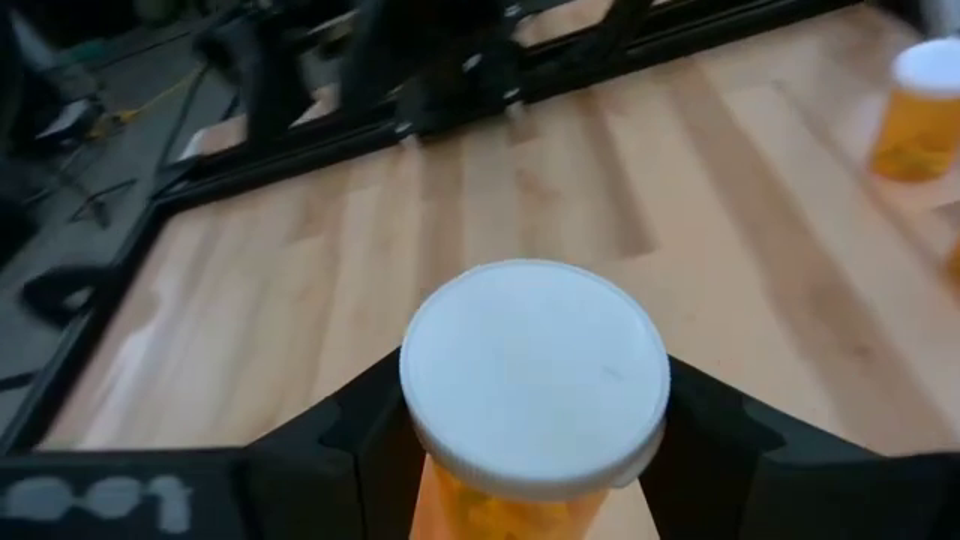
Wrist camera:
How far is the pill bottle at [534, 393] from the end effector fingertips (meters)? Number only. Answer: 0.033
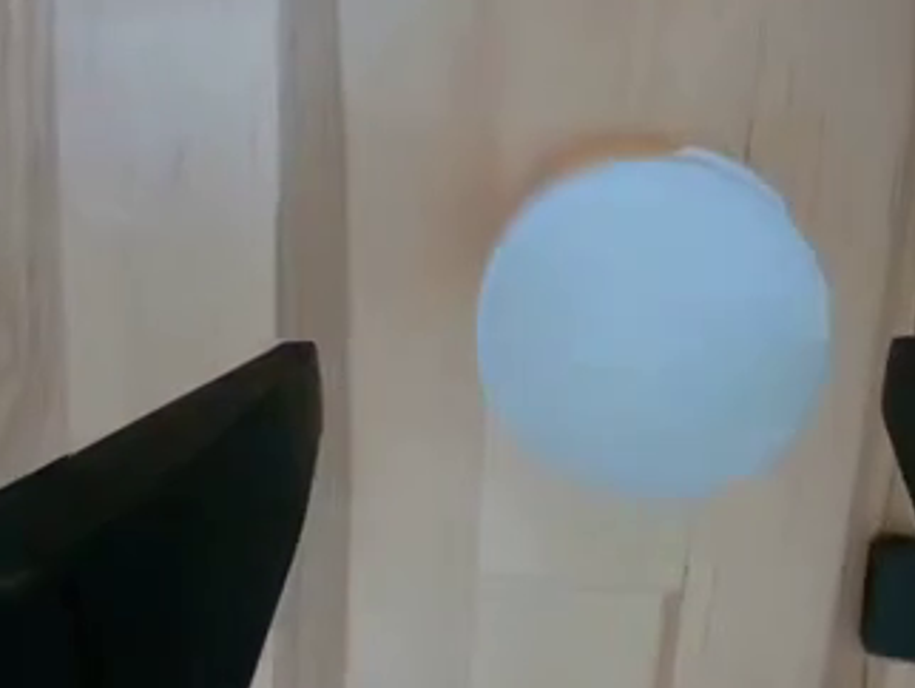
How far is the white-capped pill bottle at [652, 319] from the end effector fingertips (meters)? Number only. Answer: 0.009
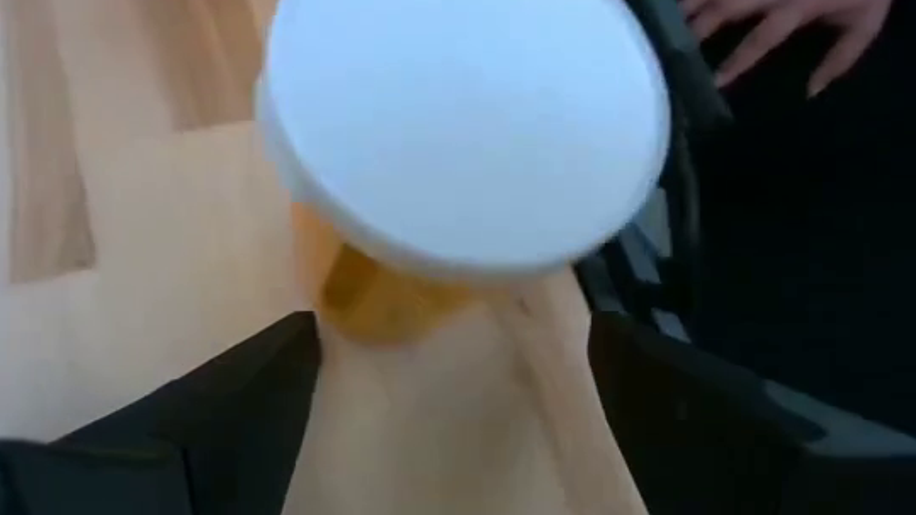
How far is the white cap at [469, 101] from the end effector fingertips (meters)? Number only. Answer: 0.058
